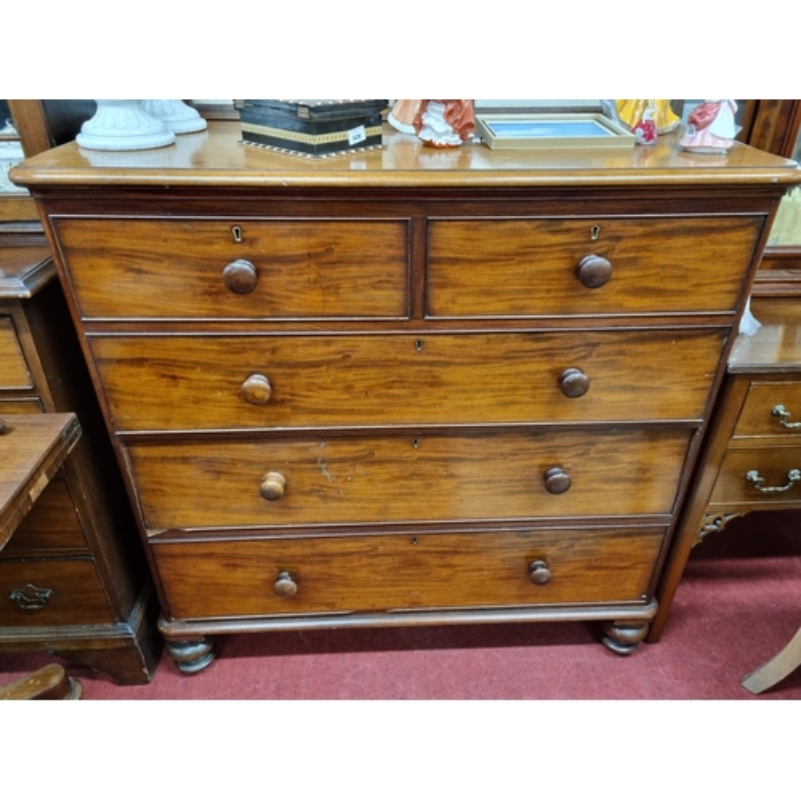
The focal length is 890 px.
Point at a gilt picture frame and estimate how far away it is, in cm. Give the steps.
Pixel: (551, 132)
Opposite edges: (476, 128), (633, 135)
Span in pixels = √((633 - 476)² + (135 - 128)²) = 157 px
Real span ≈ 27.8 cm
Distance from the camera = focal length × real span / span in pixels = 890 × 27.8 / 157 = 157.6 cm
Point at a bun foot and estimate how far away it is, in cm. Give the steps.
Pixel: (193, 654)
Opposite edges: (170, 656), (213, 652)
Span in pixels = √((213 - 170)² + (656 - 652)²) = 43 px
Real span ≈ 9.4 cm
Distance from the camera = focal length × real span / span in pixels = 890 × 9.4 / 43 = 194.6 cm
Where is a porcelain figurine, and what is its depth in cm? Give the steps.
Pixel: (639, 109)
Opposite edges: (615, 108), (680, 119)
Span in pixels = √((680 - 615)² + (119 - 108)²) = 66 px
Real span ≈ 11.9 cm
Distance from the camera = focal length × real span / span in pixels = 890 × 11.9 / 66 = 160.5 cm
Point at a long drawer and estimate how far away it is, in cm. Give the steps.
Pixel: (407, 378)
Opposite edges: (104, 383), (715, 369)
Span in pixels = √((715 - 104)² + (383 - 369)²) = 611 px
Real span ≈ 109.6 cm
Distance from the camera = focal length × real span / span in pixels = 890 × 109.6 / 611 = 159.6 cm
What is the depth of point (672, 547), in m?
1.903
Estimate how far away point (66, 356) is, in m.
1.675
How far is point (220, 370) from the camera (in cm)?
157.0
